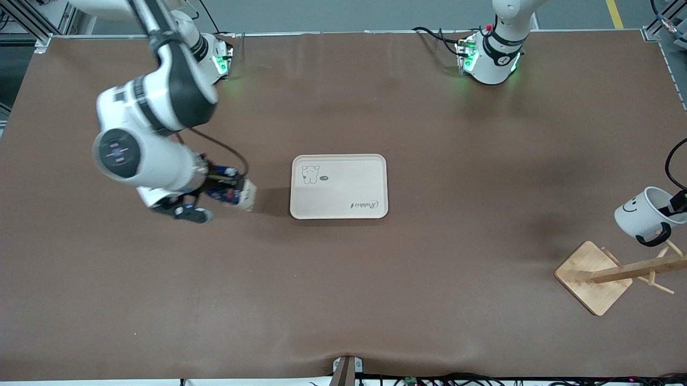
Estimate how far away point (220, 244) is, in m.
1.082
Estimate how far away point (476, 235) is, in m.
1.073
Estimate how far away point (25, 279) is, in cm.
105.5
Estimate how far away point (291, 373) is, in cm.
94.1
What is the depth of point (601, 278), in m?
0.981
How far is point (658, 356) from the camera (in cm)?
94.3
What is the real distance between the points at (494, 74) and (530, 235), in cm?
55.8
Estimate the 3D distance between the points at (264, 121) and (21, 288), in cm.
88.0
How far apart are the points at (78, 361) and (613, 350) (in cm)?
145.6
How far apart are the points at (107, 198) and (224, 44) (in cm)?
68.7
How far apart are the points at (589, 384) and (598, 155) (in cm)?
70.2
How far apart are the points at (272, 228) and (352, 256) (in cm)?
26.3
